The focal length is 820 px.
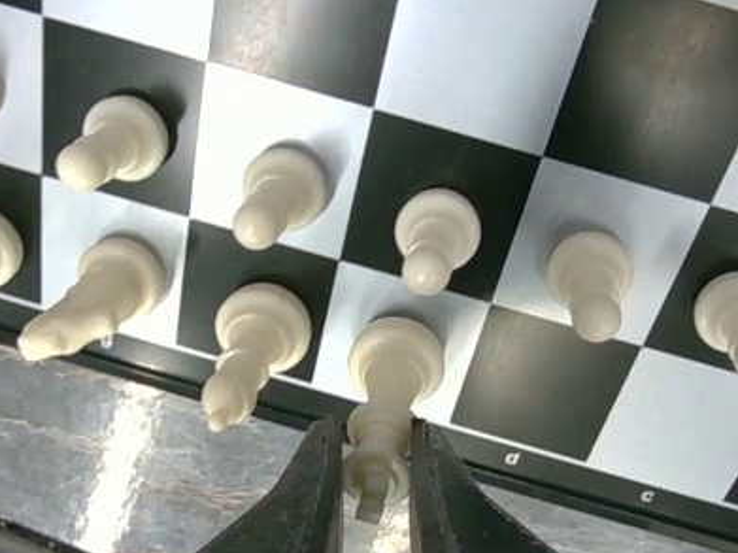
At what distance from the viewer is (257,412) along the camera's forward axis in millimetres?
187

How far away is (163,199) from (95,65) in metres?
0.027

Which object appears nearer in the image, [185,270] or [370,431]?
[370,431]

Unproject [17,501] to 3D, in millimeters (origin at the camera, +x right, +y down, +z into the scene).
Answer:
(-105, 67, 239)

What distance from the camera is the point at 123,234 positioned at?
0.172m

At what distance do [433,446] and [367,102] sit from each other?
0.207ft

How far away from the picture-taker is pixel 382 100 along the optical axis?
149 mm

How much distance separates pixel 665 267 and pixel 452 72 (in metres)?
0.054

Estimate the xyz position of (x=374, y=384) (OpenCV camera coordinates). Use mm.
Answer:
(1, 21, 155)

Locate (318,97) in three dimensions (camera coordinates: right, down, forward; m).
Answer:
(-0.009, -0.032, 0.151)

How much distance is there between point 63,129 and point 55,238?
0.025 meters

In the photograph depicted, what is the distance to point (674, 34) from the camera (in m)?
0.135

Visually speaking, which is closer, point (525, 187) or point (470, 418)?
point (525, 187)

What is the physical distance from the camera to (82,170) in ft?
0.463

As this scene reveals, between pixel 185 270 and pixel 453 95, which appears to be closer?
pixel 453 95

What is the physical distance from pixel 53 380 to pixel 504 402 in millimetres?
120

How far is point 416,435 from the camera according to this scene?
13.3 centimetres

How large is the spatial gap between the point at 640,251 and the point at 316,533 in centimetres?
9.0

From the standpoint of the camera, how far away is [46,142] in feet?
0.541

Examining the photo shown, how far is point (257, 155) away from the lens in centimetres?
15.8

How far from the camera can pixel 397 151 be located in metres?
0.152
